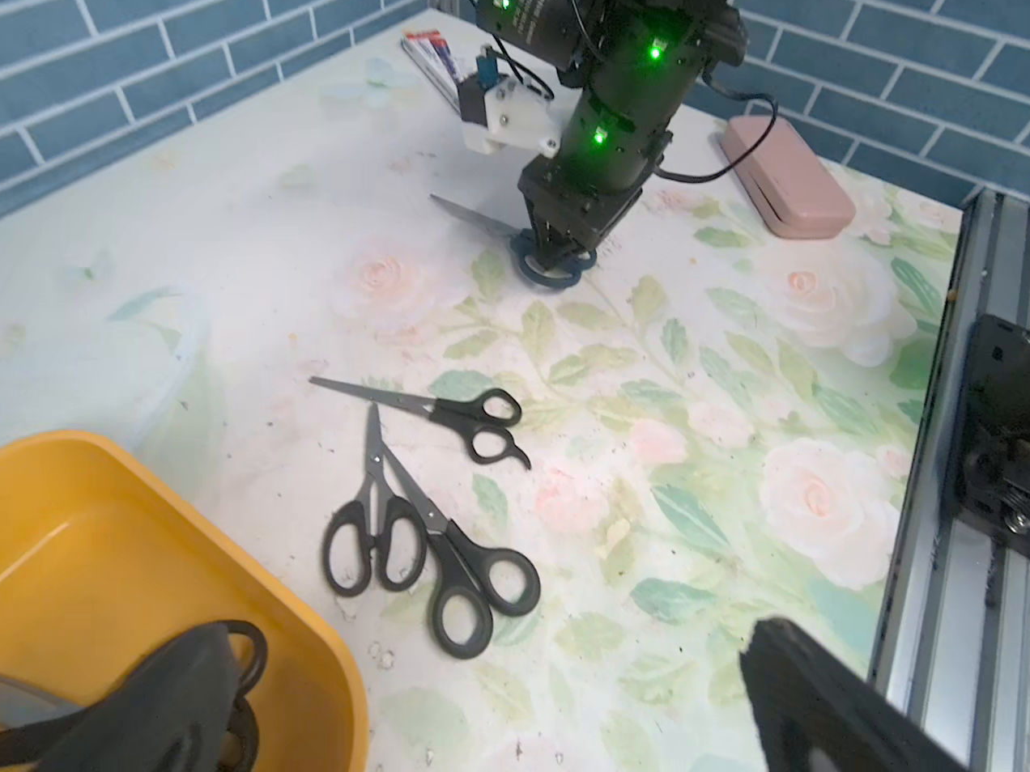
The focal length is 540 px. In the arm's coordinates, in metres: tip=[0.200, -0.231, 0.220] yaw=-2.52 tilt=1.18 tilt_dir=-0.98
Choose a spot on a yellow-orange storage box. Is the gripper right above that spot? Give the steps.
Yellow-orange storage box: pixel (23, 558)
Going straight down, the gripper lands at: (458, 748)
Error right in the image ≈ -0.239 m
Error up in the image ≈ 0.077 m
Image right, in the arm's axes = (cos(yaw), sin(yaw)) = (cos(-2.52), sin(-2.52)) = (-0.813, -0.582)
Image up, in the arm's axes = (-sin(yaw), cos(yaw)) = (0.582, -0.813)
Move = error right * image right + error up * image up = -0.239 * (-0.813, -0.582) + 0.077 * (0.582, -0.813) = (0.239, 0.076) m
Goal = tip + move = (0.200, -0.231) + (0.239, 0.076) = (0.439, -0.155) m
Length of the move = sqrt(0.239^2 + 0.076^2) = 0.251 m
Lined up (within 0.02 m)? 0.251 >= 0.02, so no
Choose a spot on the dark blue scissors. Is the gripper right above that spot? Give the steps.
Dark blue scissors: pixel (469, 214)
Going straight down, the gripper lands at: (458, 748)
Error right in the image ≈ -0.003 m
Error up in the image ≈ 0.362 m
Image right, in the arm's axes = (cos(yaw), sin(yaw)) = (cos(-2.52), sin(-2.52)) = (-0.813, -0.582)
Image up, in the arm's axes = (-sin(yaw), cos(yaw)) = (0.582, -0.813)
Move = error right * image right + error up * image up = -0.003 * (-0.813, -0.582) + 0.362 * (0.582, -0.813) = (0.213, -0.293) m
Goal = tip + move = (0.200, -0.231) + (0.213, -0.293) = (0.413, -0.524) m
Length of the move = sqrt(0.213^2 + (-0.293)^2) = 0.362 m
Lined up (within 0.02 m)? 0.362 >= 0.02, so no
